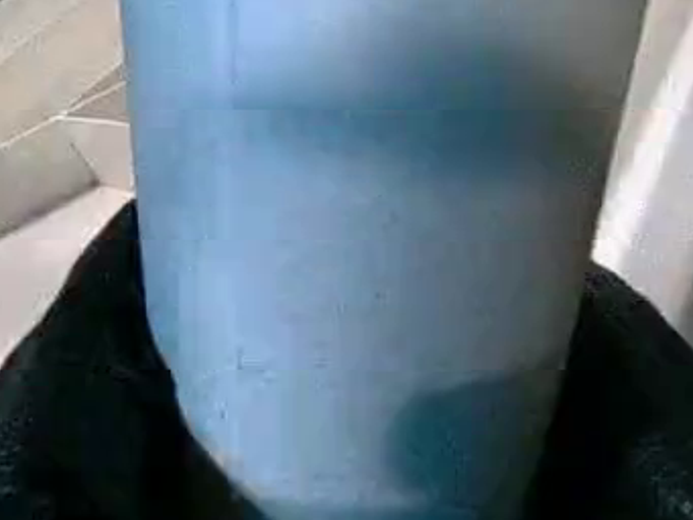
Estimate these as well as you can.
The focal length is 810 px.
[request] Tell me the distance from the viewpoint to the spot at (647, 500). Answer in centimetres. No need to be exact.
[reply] I'd estimate 7 centimeters.
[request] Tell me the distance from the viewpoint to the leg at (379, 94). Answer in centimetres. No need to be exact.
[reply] I'd estimate 5 centimeters.
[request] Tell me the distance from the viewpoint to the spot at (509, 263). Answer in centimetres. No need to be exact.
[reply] I'd estimate 6 centimeters.
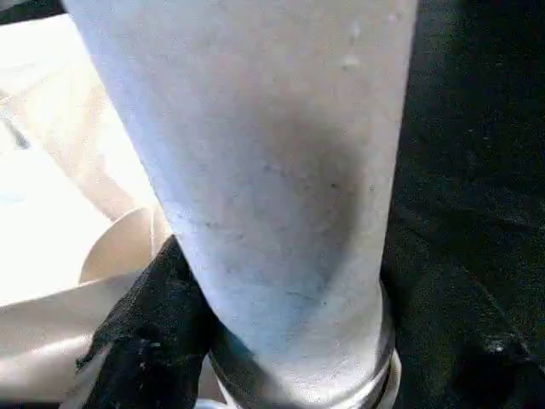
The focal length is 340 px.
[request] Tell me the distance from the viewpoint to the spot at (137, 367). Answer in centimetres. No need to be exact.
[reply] I'd estimate 6 centimeters.
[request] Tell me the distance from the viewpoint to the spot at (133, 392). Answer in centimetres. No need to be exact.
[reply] I'd estimate 6 centimeters.
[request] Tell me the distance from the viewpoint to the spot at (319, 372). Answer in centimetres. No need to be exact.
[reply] I'd estimate 8 centimeters.
